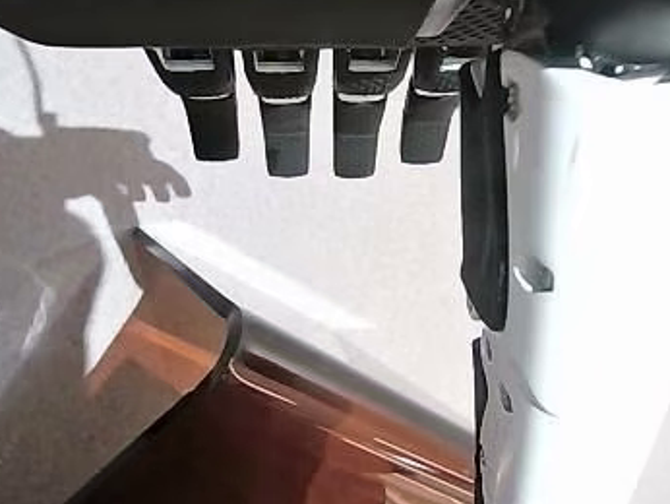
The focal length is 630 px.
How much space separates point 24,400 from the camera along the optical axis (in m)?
0.58

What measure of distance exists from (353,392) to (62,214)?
0.38 meters

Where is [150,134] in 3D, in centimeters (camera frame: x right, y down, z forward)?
(-19.0, -12.1, 62.2)

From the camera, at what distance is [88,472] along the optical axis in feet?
2.00

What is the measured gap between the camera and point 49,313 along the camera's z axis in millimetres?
584

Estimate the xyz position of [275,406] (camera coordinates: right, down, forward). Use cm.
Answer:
(-3.0, 7.6, 31.1)

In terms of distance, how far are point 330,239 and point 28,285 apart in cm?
33.0

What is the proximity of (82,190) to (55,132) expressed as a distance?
0.195ft

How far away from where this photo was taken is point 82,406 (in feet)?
1.98

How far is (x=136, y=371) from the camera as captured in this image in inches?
24.72

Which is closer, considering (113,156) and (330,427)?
(330,427)

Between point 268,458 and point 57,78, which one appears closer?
point 268,458

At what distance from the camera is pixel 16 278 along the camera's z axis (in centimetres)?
56.7

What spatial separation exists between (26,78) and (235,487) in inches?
16.78

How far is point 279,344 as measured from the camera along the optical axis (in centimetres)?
31.7

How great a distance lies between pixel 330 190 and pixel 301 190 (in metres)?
0.04

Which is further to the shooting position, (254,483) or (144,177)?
(144,177)

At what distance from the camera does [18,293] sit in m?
0.57

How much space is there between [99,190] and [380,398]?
1.256ft

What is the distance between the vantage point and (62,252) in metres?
0.59

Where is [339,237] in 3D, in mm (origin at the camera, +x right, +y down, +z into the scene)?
(4, -19, 752)
